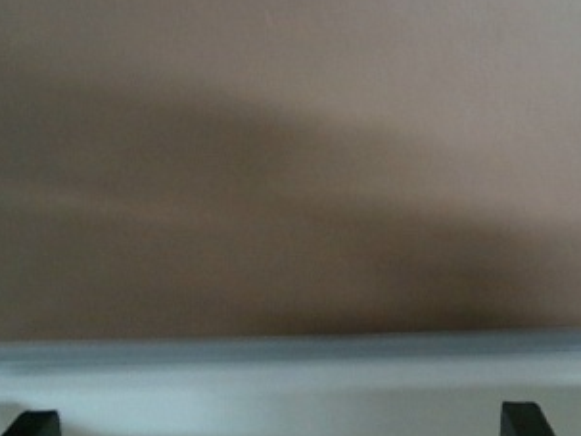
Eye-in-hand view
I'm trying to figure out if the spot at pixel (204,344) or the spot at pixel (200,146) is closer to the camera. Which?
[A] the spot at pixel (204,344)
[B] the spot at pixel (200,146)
[B] the spot at pixel (200,146)
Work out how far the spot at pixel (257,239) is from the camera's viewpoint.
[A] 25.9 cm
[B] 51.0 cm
[A] 25.9 cm
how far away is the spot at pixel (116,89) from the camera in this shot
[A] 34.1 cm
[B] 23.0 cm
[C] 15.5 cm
[B] 23.0 cm
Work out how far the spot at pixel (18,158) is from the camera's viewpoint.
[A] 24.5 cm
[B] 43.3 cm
[A] 24.5 cm
